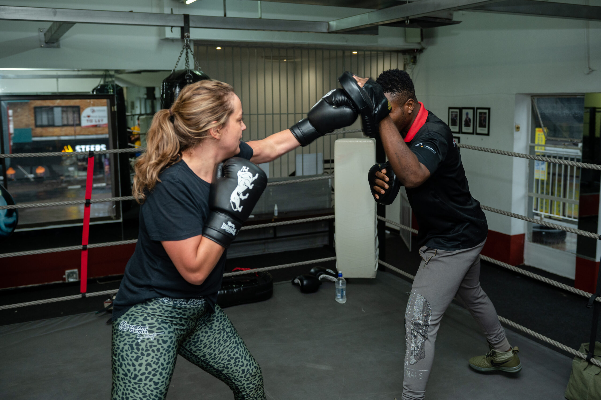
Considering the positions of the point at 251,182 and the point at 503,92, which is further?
the point at 503,92

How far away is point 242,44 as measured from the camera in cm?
491

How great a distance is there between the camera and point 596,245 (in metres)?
3.84

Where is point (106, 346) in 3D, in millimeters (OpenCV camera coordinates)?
(-987, 747, 2506)

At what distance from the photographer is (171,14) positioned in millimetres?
2729

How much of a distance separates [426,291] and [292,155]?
4112 mm

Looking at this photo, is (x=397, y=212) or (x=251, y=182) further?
(x=397, y=212)

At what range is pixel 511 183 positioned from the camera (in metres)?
4.61

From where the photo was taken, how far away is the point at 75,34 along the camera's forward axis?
13.4 ft

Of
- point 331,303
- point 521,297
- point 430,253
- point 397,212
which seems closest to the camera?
point 430,253

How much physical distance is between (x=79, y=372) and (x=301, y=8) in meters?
3.93

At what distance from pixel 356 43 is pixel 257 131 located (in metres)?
1.39

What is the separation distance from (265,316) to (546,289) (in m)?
2.62

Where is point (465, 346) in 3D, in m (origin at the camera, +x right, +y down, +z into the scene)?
(0.82, 0.72, 2.44)

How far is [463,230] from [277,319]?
1347mm

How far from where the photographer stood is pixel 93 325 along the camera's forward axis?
2746 mm

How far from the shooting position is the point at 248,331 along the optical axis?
2.65 metres

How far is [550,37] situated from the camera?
4086mm

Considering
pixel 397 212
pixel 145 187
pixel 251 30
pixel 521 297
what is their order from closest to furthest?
pixel 145 187, pixel 521 297, pixel 251 30, pixel 397 212

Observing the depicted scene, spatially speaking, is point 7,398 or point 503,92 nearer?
point 7,398

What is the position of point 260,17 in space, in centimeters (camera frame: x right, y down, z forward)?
(-34, -153, 411)

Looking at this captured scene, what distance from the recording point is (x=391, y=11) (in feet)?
8.73

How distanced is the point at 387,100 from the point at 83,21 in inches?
70.9
